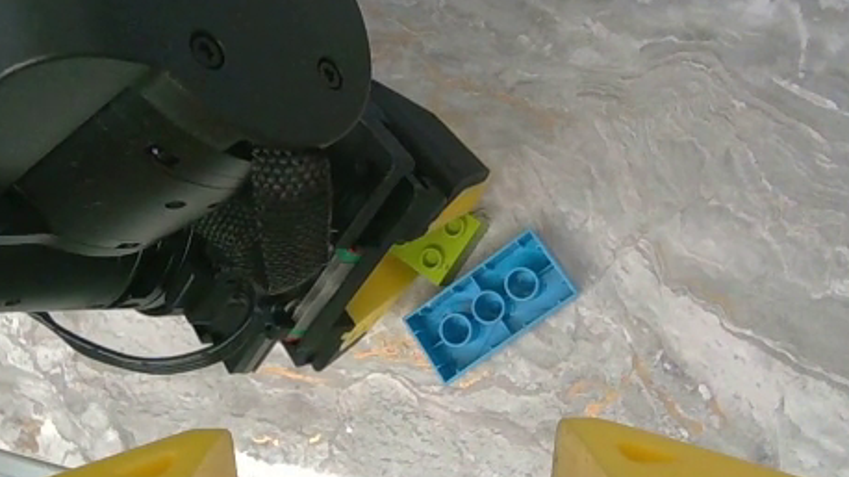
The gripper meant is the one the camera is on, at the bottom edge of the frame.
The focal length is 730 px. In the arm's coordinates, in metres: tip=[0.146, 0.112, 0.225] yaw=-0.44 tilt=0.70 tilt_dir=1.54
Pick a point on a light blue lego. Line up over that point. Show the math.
Light blue lego: pixel (490, 299)
Where the gripper would land: (562, 363)
Error right in the image ≈ -0.025 m
Error up in the image ≈ 0.026 m
Image right, in the arm's axes = (cos(yaw), sin(yaw)) = (cos(-0.44), sin(-0.44)) = (0.905, -0.426)
Image up, in the arm's axes = (-sin(yaw), cos(yaw)) = (0.426, 0.905)
Move = error right × image right + error up × image up = -0.025 × (0.905, -0.426) + 0.026 × (0.426, 0.905) = (-0.012, 0.034) m
Target = tip + move = (0.146, 0.112) + (-0.012, 0.034) = (0.134, 0.146) m
Length of the move = √((-0.012)² + 0.034²) = 0.036 m
Lined up to begin with (within 0.02 m)? 0.036 ≥ 0.02, so no
